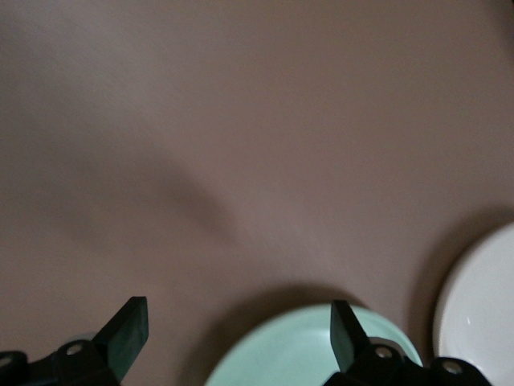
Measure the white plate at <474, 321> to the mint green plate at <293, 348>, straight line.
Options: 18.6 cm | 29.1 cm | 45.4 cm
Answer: 18.6 cm
